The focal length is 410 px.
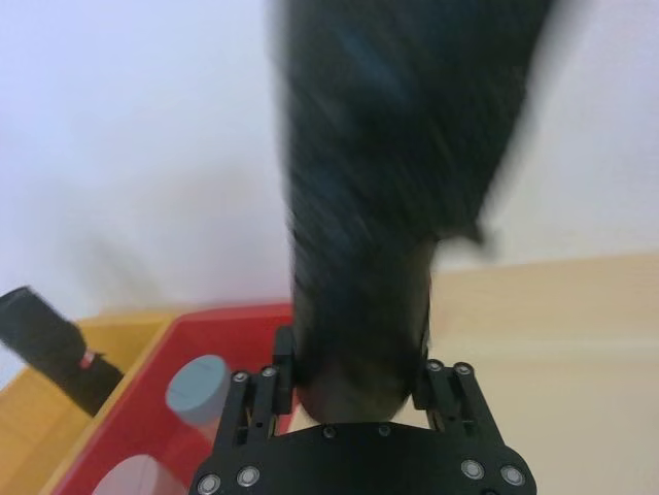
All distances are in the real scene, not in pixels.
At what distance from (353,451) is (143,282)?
437 millimetres

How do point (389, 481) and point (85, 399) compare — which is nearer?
point (389, 481)

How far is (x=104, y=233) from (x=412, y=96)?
18.10 inches

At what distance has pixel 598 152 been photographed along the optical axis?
23.3cm

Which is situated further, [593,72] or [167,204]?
[167,204]

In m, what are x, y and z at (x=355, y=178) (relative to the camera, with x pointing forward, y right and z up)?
(0.089, 0.005, 0.015)

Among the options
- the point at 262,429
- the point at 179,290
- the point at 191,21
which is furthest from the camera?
the point at 179,290

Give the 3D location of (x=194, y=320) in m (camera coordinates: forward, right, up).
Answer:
(0.405, -0.138, -0.073)

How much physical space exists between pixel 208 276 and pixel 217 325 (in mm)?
64

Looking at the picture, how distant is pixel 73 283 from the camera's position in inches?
20.28

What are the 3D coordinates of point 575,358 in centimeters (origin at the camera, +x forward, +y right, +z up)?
(31.2, 18.9, -8.6)

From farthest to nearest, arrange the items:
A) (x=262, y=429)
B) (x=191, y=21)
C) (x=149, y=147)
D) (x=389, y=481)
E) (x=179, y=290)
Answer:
(x=179, y=290) → (x=149, y=147) → (x=191, y=21) → (x=262, y=429) → (x=389, y=481)

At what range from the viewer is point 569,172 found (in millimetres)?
247

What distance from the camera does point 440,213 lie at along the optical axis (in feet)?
0.311

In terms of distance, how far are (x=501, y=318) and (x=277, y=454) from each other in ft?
0.899

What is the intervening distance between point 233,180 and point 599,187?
0.272 meters

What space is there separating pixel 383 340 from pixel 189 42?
0.256m

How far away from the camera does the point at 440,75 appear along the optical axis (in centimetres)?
7.4

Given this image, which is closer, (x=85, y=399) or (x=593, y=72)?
(x=593, y=72)

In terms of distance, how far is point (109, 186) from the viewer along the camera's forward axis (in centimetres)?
40.2

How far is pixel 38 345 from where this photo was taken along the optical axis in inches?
13.55

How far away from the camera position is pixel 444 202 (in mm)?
93

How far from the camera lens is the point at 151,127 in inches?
13.45
